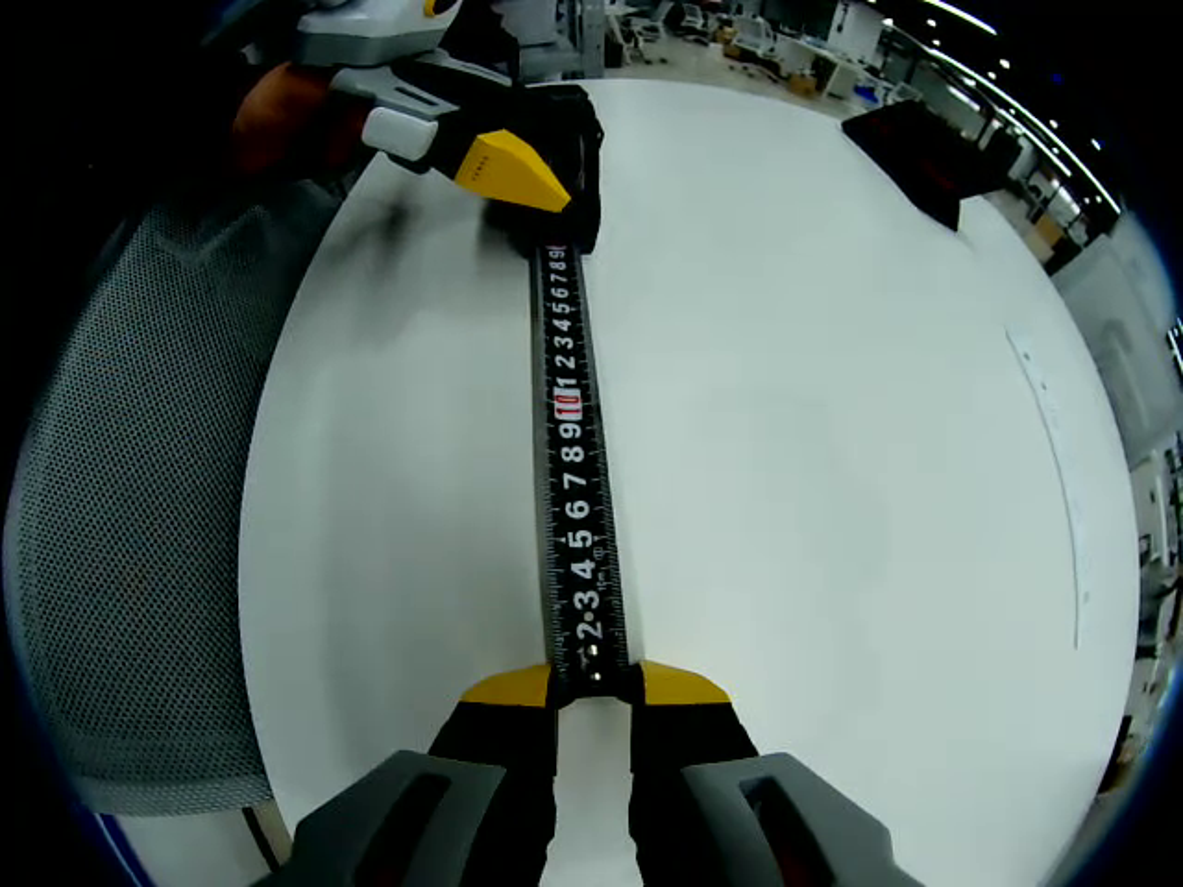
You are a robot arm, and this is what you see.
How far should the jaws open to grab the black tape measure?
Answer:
I'd estimate 2.3 cm.
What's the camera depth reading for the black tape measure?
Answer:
The depth is 11.5 cm.
